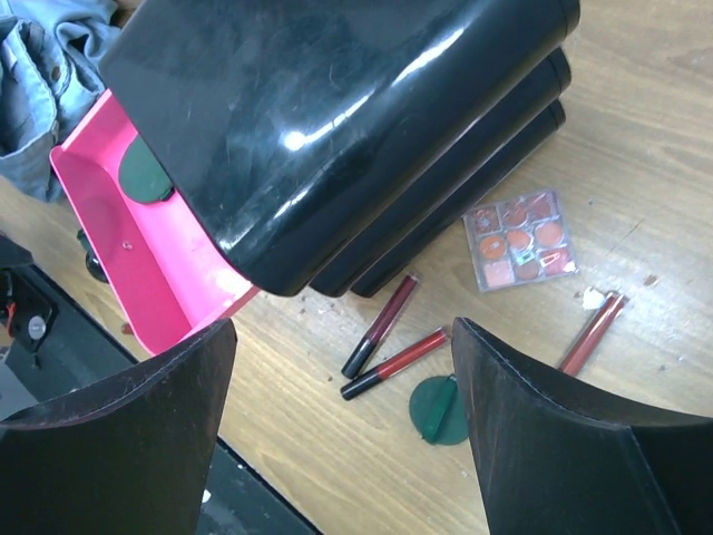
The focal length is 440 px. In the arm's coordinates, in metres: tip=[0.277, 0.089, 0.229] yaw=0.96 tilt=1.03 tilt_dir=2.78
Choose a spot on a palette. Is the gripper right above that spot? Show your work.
Palette: pixel (518, 236)
Spot straight below the gripper: (455, 320)
Error right in the picture ≈ 0.050 m
Error up in the picture ≈ 0.062 m
Picture right, in the arm's axes = (cos(yaw), sin(yaw)) = (cos(0.96), sin(0.96)) = (0.574, 0.819)
Picture up, in the arm's axes = (-sin(yaw), cos(yaw)) = (-0.819, 0.574)
Move = error right * picture right + error up * picture up = 0.050 * (0.574, 0.819) + 0.062 * (-0.819, 0.574) = (-0.022, 0.077) m
Target = tip + move = (0.277, 0.089) + (-0.022, 0.077) = (0.255, 0.166) m
Length of the move = sqrt((-0.022)^2 + 0.077^2) = 0.080 m
Lined up (within 0.02 m)? 0.080 >= 0.02, so no
